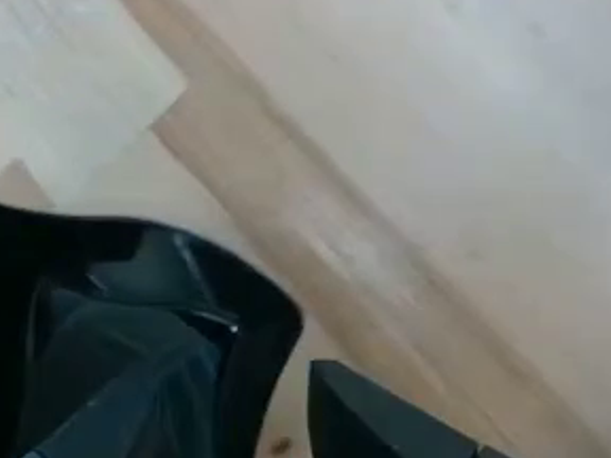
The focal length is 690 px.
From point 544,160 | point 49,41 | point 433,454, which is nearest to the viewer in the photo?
point 433,454

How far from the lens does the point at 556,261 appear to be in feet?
0.44

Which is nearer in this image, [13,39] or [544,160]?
[544,160]

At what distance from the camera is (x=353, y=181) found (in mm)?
143

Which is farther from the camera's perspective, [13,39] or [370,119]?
[13,39]

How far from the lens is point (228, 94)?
150 millimetres

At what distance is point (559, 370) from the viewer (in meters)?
0.13

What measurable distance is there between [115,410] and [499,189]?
0.280 ft

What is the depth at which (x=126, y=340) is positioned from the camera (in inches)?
5.39

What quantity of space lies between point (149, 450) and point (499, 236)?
80mm

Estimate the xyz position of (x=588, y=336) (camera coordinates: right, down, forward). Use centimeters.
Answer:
(4.9, 1.9, 13.1)

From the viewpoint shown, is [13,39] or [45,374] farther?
[13,39]

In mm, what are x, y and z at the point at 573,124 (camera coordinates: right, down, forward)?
(47, -18, 135)

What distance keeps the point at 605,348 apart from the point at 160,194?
92 mm

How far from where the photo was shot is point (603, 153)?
0.437 ft

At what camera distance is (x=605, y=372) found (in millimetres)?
130

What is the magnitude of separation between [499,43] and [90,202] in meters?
0.09

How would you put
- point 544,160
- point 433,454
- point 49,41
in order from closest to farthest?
point 433,454 < point 544,160 < point 49,41

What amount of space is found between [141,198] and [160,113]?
1.9cm

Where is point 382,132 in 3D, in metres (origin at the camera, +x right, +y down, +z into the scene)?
(0.014, -0.019, 0.142)

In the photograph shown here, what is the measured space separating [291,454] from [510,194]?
67mm

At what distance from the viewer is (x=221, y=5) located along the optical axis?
15.2cm

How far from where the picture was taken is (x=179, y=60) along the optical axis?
15.4cm
